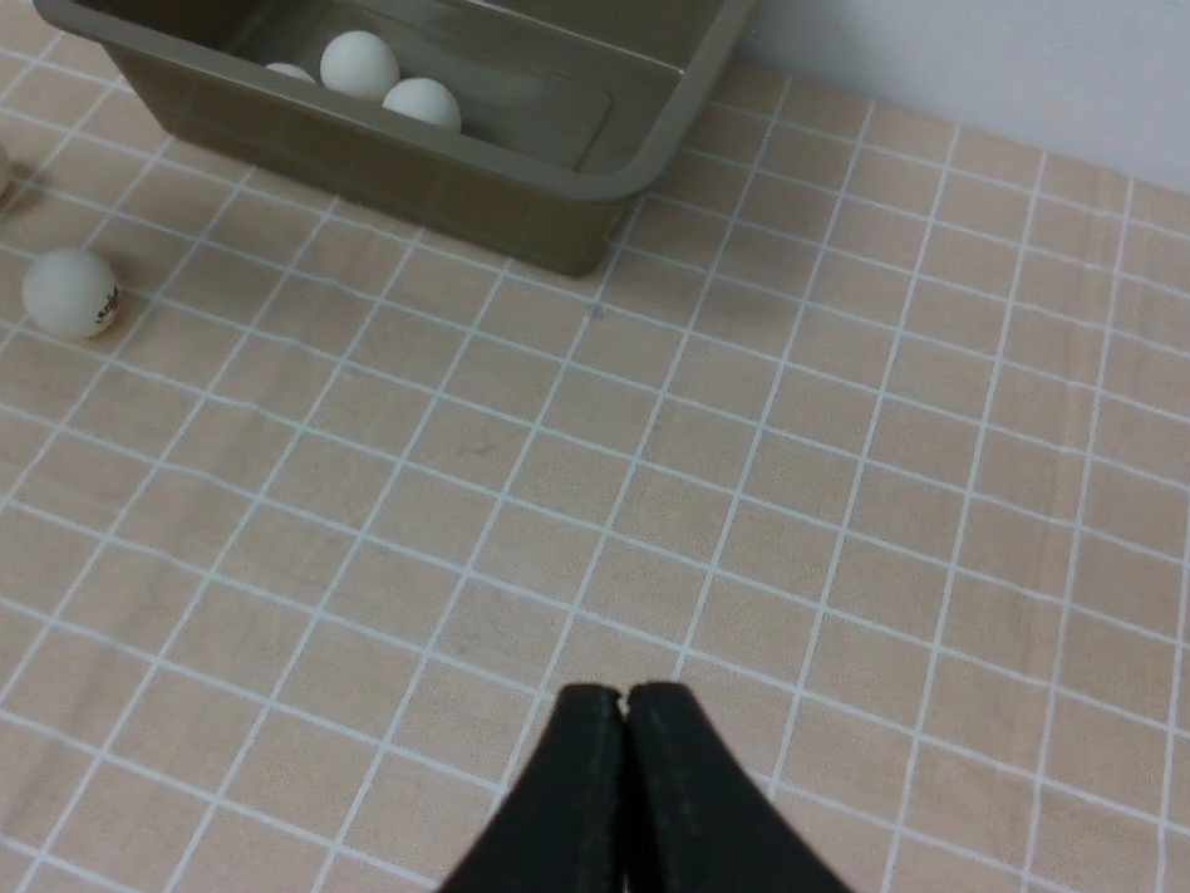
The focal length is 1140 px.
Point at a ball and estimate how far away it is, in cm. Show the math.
Pixel: (69, 292)
Opposite edges: (71, 249), (71, 340)
Size in pixels = 340 - 249 = 91 px
Real size ≈ 4.0 cm
Distance from the camera = focal length · real size / size in pixels = 1140 · 4.0 / 91 = 50.1 cm
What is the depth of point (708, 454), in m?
0.51
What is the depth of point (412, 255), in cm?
56.4
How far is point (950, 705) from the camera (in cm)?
45.8
